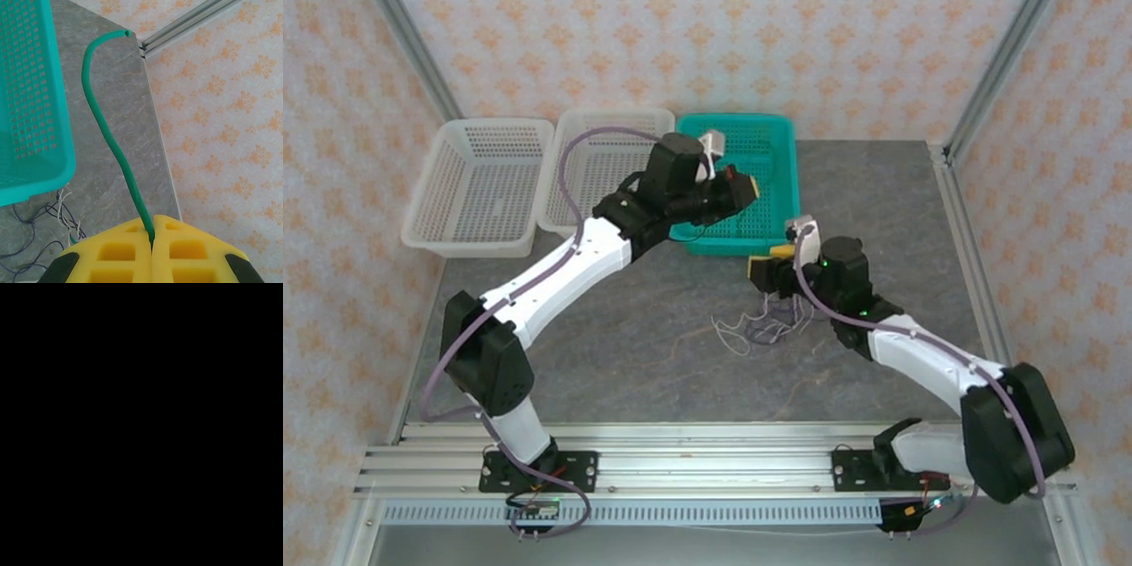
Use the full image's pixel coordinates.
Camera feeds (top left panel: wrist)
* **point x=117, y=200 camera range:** 46 cm
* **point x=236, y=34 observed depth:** 59 cm
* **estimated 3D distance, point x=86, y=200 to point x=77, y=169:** 6 cm
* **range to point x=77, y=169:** 41 cm
